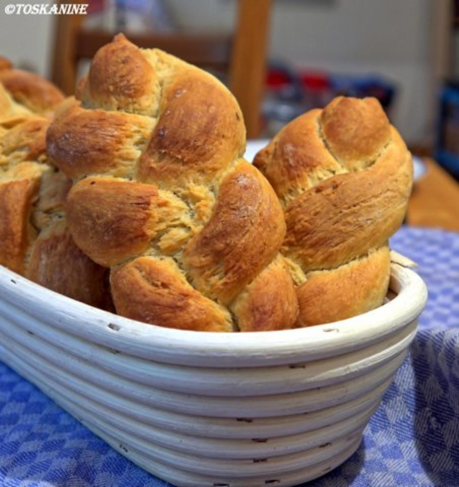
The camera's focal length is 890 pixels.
the baked bread roll at [171, 195] camera range - 37.1 cm.
the point at [239, 253] depth (from camera) - 36.5 cm.
camera-to-point at [170, 239] distance - 36.8 cm.
